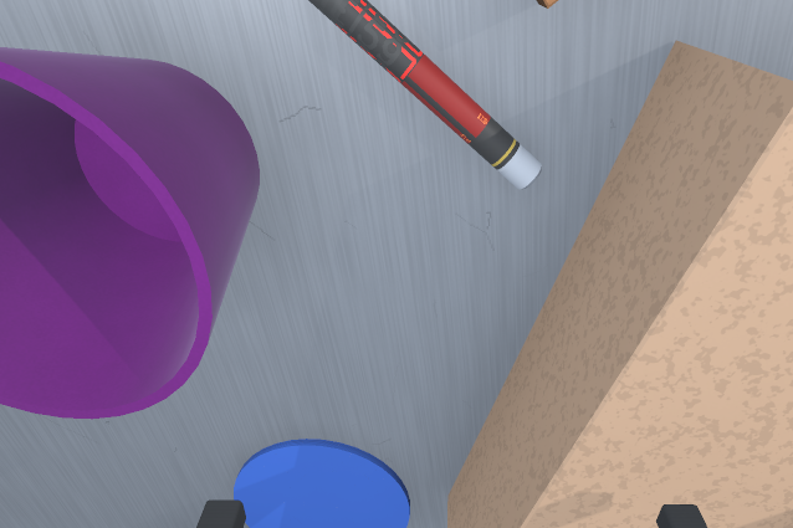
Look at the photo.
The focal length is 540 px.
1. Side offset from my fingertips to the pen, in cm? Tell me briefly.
Roughly 0.8 cm to the left for the pen.
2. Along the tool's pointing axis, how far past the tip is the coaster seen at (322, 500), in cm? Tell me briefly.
Roughly 8.4 cm ahead of the tips.
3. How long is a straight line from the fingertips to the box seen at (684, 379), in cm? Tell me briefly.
6.7 cm from the fingertips.
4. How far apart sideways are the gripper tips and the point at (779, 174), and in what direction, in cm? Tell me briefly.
My estimate is 6.2 cm to the right.
